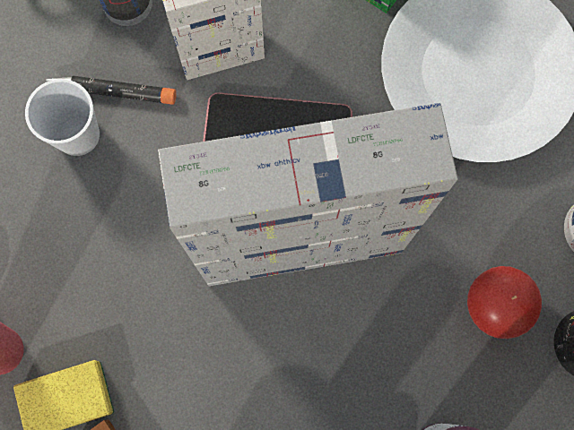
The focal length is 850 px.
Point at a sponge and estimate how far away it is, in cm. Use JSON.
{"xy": [65, 398], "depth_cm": 84.6}
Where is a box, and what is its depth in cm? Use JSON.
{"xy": [307, 193], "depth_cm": 60.1}
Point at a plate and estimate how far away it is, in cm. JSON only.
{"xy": [484, 72], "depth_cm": 94.4}
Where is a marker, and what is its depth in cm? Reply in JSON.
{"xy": [125, 90], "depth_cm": 92.6}
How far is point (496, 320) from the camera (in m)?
0.831
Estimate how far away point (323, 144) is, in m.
0.609
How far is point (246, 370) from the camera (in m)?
0.878
